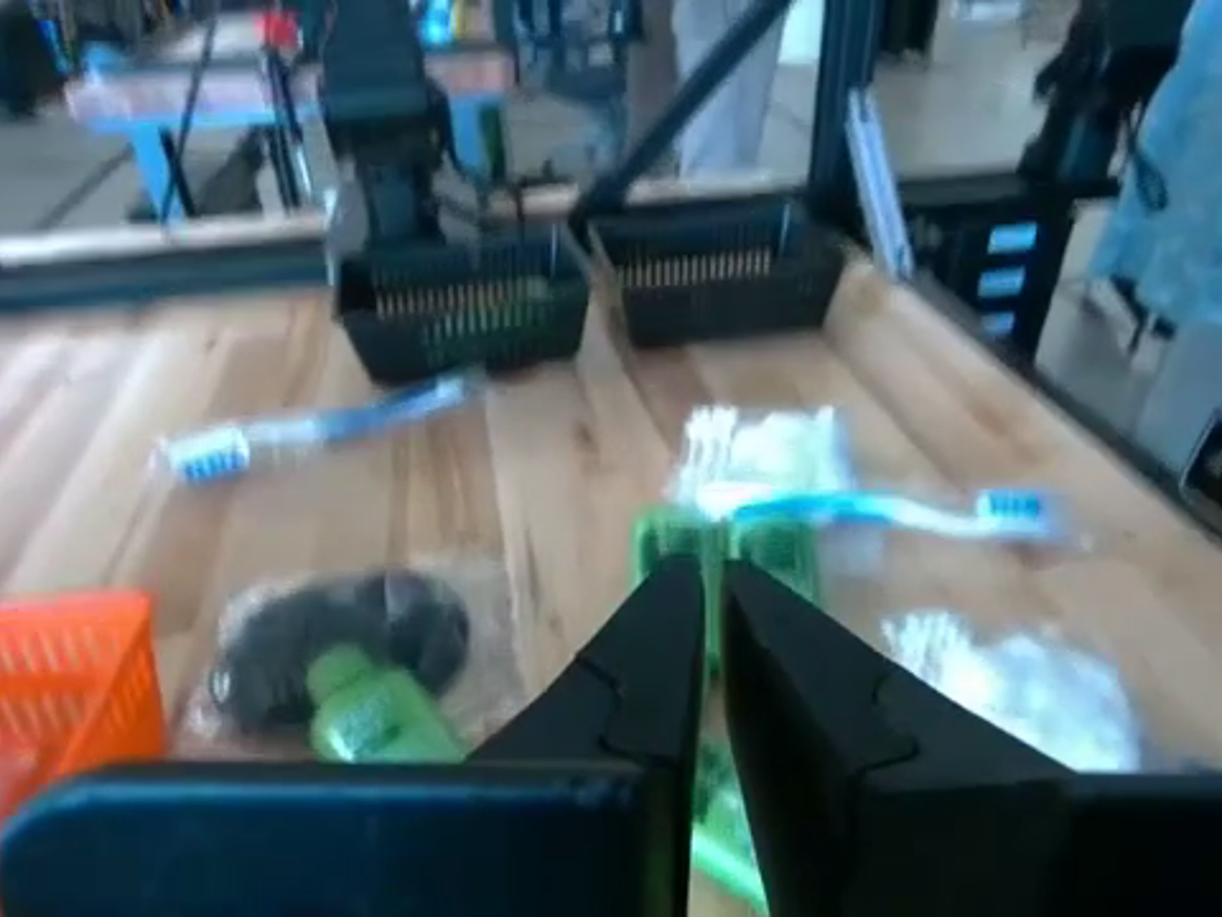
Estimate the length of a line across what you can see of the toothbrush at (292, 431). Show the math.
True size ≈ 17.8 cm
Endpoints: (166, 467), (482, 377)
Apparent size = sqrt((482 - 166)^2 + (467 - 377)^2) = 329 px
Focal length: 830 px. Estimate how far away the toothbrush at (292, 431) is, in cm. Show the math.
Distance from the camera = focal length * true size / apparent size = 830 * 17.8 / 329 = 44.9 cm
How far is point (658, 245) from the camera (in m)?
0.61
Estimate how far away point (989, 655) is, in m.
0.29
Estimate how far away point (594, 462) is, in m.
0.43
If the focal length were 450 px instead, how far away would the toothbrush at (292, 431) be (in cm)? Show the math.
Distance from the camera = focal length * true size / apparent size = 450 * 17.8 / 329 = 24.3 cm
